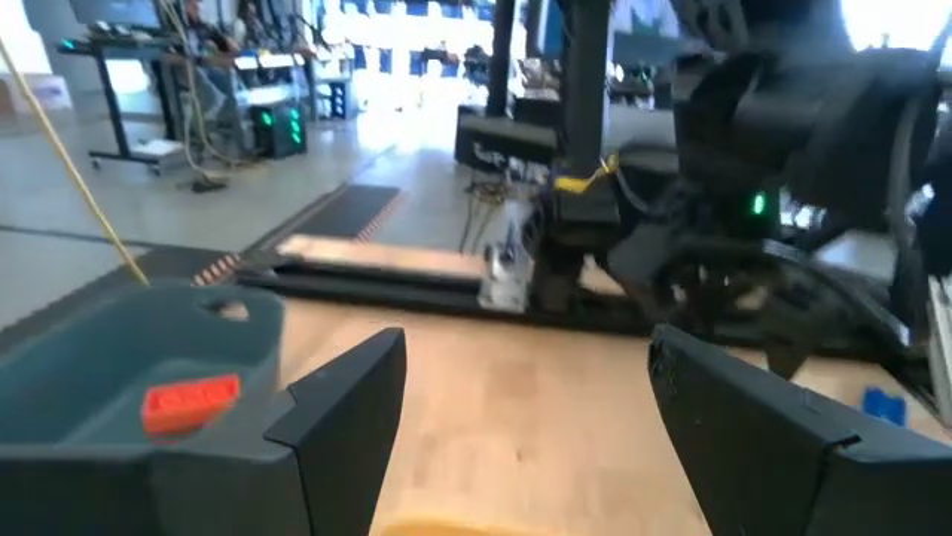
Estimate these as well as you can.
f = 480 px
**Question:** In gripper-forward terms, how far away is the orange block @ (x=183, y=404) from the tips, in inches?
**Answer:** Approximately 8 inches

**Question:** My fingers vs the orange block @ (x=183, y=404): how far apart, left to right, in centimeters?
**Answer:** Left 23 centimeters

